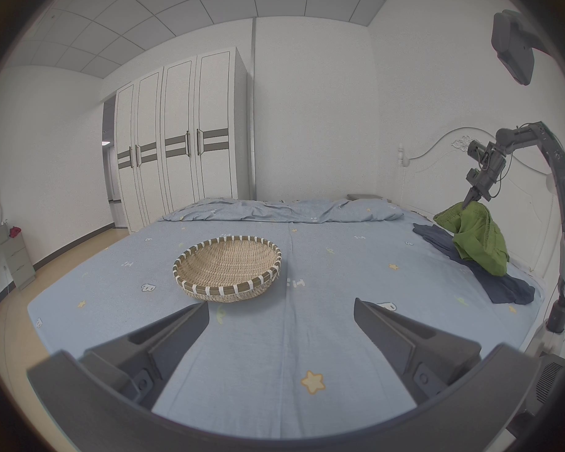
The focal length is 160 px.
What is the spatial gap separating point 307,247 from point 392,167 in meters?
1.531

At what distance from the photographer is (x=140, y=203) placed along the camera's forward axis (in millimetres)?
1441

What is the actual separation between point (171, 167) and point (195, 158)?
11.60 inches

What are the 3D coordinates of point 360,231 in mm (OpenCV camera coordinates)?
(391, 26, 756)

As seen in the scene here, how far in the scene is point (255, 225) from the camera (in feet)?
2.748

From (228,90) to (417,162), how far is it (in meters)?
1.719

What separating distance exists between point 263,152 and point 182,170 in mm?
918

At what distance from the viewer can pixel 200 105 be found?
113.1 cm

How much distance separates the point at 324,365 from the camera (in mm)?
201

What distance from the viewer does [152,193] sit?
4.597 ft

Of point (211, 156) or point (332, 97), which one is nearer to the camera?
point (211, 156)

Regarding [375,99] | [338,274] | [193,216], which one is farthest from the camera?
[375,99]

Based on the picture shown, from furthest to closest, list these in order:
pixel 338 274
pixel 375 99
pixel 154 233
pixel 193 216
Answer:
pixel 375 99 → pixel 193 216 → pixel 154 233 → pixel 338 274

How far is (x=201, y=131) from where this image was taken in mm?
1214

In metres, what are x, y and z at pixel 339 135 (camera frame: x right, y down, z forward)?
(0.675, -1.069, 1.677)

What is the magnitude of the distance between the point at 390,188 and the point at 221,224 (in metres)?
1.713

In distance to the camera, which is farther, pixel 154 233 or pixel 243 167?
pixel 243 167

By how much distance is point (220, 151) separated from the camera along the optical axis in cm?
128.0

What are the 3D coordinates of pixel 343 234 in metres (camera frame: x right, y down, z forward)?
(0.282, 0.039, 0.718)

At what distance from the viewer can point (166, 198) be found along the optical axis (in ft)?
4.667

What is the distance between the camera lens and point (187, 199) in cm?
142.8

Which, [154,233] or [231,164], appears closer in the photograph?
[154,233]

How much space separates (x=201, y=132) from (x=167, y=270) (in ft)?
4.262
